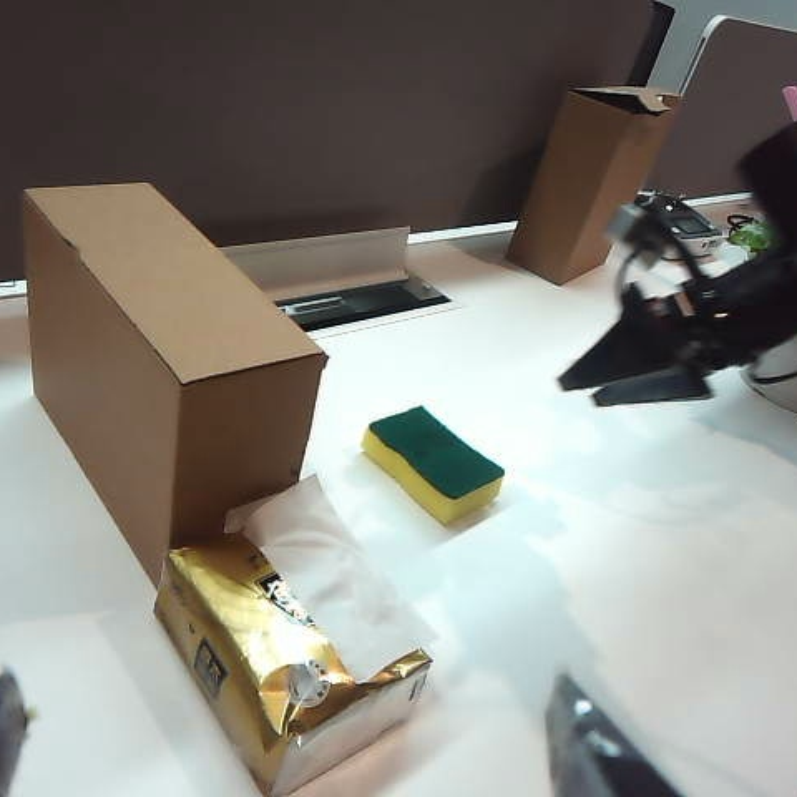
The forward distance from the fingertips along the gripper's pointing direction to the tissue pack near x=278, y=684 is 20 centimetres.
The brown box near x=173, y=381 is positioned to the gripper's left.
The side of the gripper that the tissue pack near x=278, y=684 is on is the left.
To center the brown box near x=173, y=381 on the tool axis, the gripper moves 9 centimetres to the left and 10 centimetres down.
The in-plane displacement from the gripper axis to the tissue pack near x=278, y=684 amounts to 3 centimetres to the left and 23 centimetres down.
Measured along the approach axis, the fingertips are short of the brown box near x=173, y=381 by 27 centimetres.
